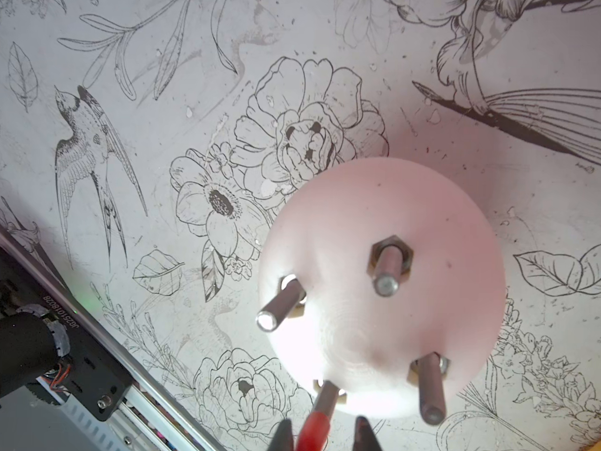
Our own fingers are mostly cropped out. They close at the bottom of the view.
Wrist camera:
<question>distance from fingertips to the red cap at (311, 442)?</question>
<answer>Around 0.4 cm</answer>
